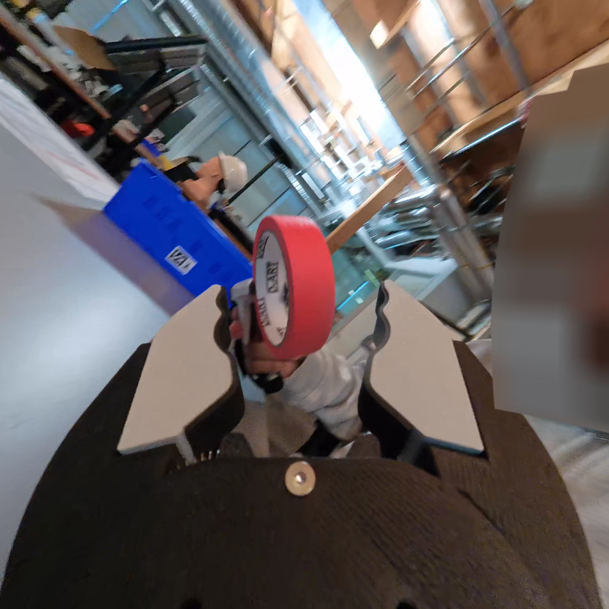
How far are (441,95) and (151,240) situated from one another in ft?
12.018

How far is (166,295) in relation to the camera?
0.359 metres

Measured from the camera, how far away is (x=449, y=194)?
2.468 m

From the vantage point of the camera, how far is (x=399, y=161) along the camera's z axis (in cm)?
305.7

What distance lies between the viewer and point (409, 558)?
0.133 feet

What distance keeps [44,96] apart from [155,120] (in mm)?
1982

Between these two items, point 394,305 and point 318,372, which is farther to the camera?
point 318,372

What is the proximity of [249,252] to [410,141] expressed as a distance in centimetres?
206.7

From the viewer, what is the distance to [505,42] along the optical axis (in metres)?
1.614

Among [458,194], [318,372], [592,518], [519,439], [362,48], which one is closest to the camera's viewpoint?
[519,439]

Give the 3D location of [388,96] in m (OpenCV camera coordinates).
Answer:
(0.784, -1.932, 2.378)

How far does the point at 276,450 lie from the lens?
0.337 metres

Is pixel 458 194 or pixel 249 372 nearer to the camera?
pixel 249 372

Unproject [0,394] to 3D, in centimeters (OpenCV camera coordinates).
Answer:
(-14.3, 4.2, 12.0)

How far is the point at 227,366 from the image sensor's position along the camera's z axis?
0.079 metres

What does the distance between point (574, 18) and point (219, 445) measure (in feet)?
10.544

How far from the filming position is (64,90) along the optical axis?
6.282 feet

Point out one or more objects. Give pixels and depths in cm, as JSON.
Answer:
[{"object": "white table", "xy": [49, 296], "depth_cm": 18.8}, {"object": "blue bin", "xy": [171, 237], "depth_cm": 41.9}]
